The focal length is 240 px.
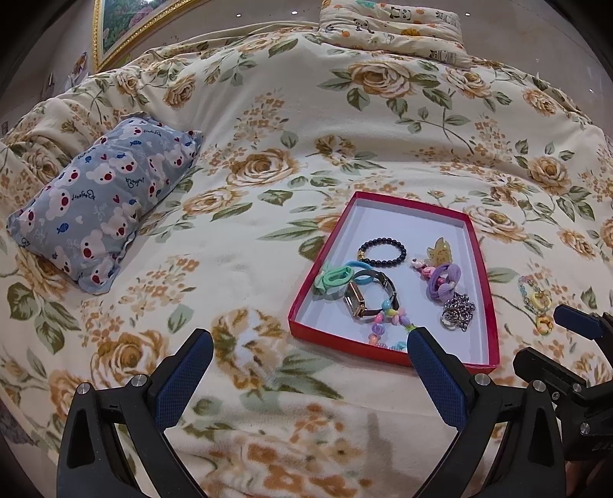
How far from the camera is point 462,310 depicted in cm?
22.7

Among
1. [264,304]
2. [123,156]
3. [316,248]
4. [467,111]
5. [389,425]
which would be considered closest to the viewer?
[389,425]

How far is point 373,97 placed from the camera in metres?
0.473

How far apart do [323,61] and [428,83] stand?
0.914 ft

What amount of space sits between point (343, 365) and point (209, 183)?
1.832ft

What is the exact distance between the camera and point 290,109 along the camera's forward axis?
0.507 meters

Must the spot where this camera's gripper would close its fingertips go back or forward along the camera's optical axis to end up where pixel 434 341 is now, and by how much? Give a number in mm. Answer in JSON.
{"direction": "back", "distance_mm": 39}

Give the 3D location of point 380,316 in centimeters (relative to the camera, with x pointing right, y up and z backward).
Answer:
(7.0, -5.5, -22.7)

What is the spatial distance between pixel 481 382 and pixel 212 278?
1.091 feet

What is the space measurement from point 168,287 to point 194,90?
2.042 feet

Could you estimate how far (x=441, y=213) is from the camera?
364 mm

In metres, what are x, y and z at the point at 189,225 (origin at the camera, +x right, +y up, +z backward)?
(-0.259, 0.078, -0.455)

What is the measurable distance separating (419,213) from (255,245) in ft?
0.932

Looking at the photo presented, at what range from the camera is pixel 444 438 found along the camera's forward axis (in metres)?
0.128

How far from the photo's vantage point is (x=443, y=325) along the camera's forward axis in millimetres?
223

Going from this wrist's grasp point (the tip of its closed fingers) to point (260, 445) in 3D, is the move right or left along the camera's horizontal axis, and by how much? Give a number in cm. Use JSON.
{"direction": "left", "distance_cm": 3.7}

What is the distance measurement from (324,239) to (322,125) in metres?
0.353

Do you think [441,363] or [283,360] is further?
[283,360]

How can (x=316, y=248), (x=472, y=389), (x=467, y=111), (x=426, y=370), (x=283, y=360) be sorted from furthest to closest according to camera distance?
(x=467, y=111), (x=316, y=248), (x=283, y=360), (x=426, y=370), (x=472, y=389)

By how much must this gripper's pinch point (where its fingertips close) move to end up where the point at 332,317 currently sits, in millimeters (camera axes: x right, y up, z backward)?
(23, -24, -116)

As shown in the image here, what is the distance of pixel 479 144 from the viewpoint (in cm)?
45.4

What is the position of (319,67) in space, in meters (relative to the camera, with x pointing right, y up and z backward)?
(0.023, 0.493, -0.445)

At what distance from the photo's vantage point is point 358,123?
1.658 feet

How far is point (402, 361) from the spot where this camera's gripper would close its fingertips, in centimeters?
11.4

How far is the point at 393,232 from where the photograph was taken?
354mm

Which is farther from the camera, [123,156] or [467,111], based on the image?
[467,111]

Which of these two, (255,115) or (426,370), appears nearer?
(426,370)
